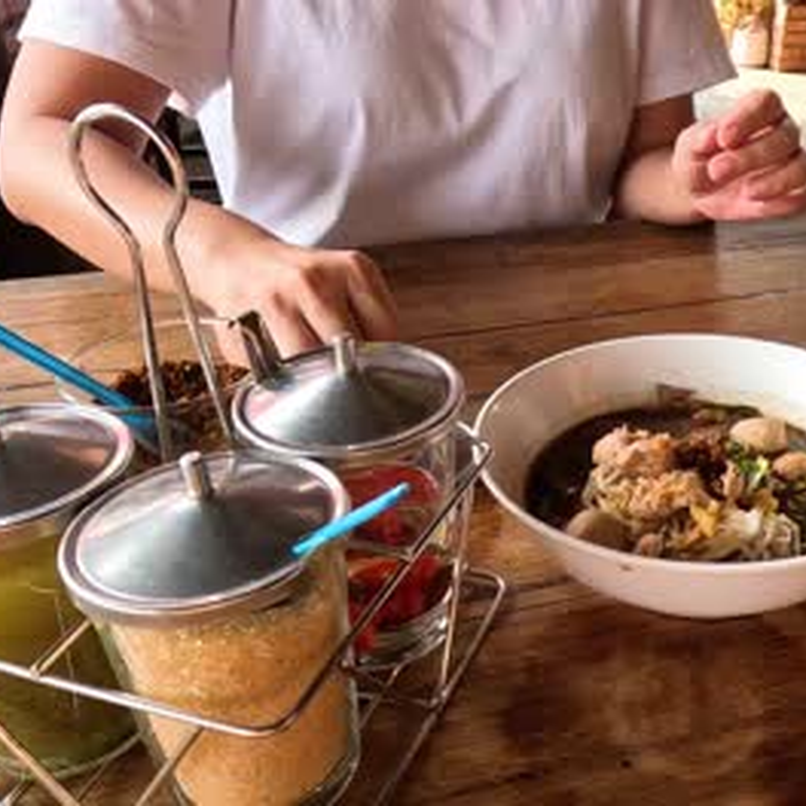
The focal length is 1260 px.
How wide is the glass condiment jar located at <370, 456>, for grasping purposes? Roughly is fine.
6 centimetres

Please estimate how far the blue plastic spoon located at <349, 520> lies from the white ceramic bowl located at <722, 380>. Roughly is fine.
26 centimetres

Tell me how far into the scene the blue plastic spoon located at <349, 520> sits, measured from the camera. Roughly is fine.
33 centimetres

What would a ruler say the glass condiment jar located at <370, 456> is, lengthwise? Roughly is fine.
12 centimetres

